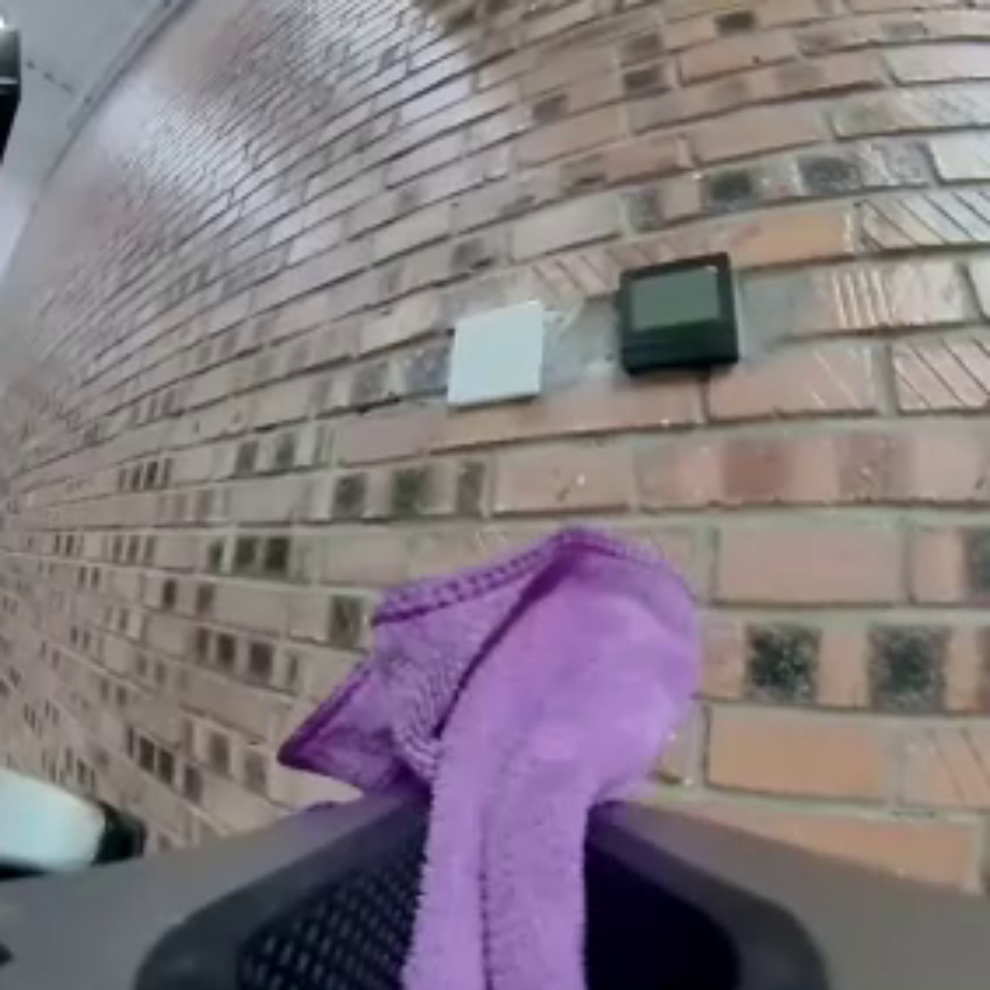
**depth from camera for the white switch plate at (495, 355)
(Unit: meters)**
0.453 m.

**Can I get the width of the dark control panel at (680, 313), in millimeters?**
88 mm.

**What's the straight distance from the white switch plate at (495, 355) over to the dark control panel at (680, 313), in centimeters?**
16.3 cm.

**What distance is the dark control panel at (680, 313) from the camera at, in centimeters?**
36.4 cm.

